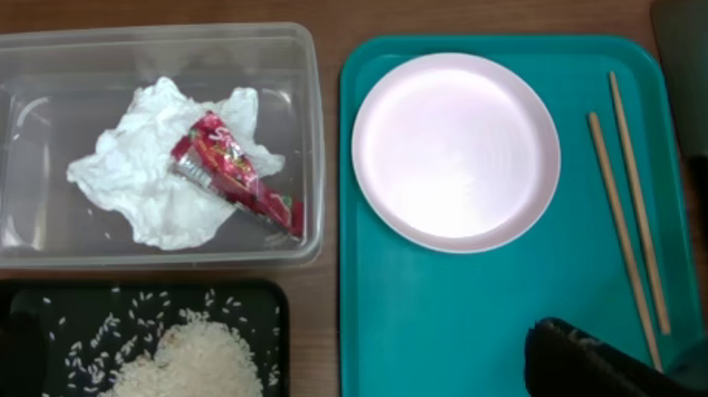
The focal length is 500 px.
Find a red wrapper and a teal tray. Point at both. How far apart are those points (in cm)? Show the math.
Red wrapper: pixel (214, 164), depth ≈ 42.8 cm
Teal tray: pixel (439, 312), depth ≈ 44.3 cm
Offset in the image plane ≈ 23.7 cm
Depth offset = 44.3 − 42.8 = 1.5 cm
Straight-line distance = √(offset in the image plane² + depth offset²) = √(23.7² + 1.5²) = 23.7 cm
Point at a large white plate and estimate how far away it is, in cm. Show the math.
Pixel: (458, 159)
Edges: (353, 153), (560, 153)
Size in pixels = 560 − 353 = 207 px
Physical size ≈ 18.8 cm
Depth = focal length × physical size ÷ size in pixels = 500 × 18.8 ÷ 207 = 45.4 cm
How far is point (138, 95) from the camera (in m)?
0.473
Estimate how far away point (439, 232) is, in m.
0.456
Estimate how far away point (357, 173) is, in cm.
45.7
